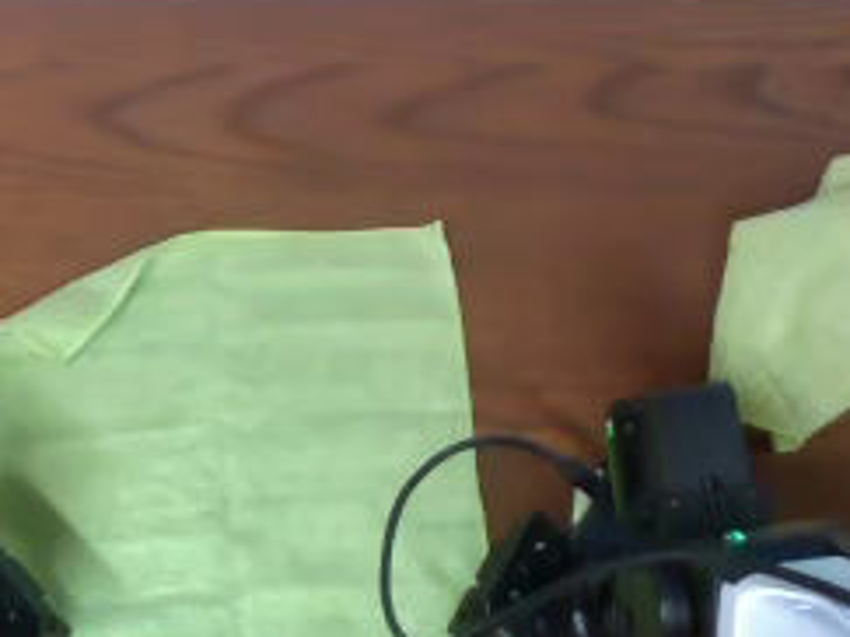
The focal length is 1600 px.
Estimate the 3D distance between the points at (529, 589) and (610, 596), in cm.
4.7
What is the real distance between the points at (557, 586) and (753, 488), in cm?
11.9
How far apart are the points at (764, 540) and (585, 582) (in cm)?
13.2
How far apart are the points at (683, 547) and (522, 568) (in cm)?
14.9
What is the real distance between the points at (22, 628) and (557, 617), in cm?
27.0
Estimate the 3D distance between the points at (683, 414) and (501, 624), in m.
0.15
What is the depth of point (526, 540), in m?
0.81
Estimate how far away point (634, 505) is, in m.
0.75
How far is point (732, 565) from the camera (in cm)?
64.2
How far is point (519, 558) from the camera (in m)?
0.81
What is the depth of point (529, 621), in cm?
81.1
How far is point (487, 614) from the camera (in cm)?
80.6
